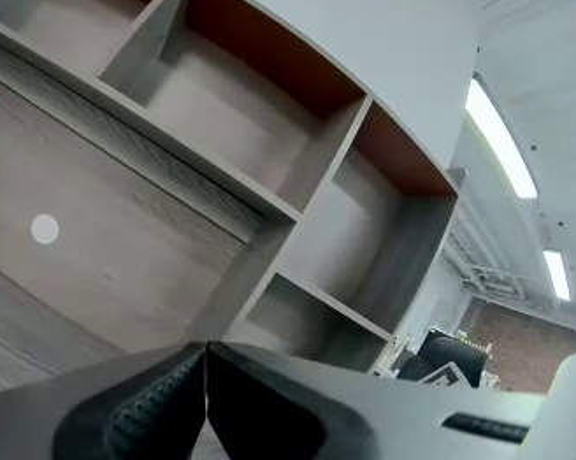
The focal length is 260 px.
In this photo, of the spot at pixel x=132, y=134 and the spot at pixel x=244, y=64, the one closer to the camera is the spot at pixel x=132, y=134.
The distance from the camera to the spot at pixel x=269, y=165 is 455mm.
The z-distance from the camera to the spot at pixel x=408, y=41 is 580mm.
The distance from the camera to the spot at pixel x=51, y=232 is 307mm.
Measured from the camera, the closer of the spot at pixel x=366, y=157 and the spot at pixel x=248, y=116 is the spot at pixel x=248, y=116.
